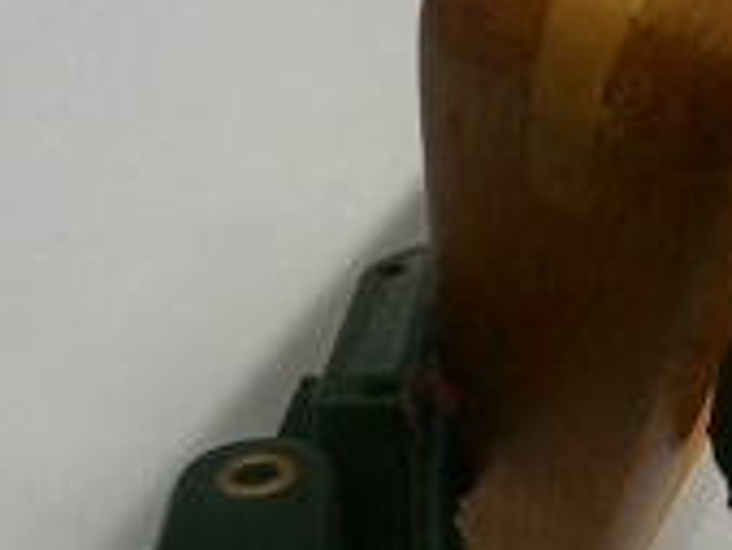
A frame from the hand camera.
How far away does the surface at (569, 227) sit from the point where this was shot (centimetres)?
Maybe 6.5 centimetres.
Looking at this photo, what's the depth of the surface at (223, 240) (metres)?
0.191 metres.
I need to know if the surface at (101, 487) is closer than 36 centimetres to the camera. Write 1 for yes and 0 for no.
1
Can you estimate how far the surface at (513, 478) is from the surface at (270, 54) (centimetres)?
My estimate is 15.1 centimetres.
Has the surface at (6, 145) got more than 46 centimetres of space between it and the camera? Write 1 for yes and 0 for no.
0
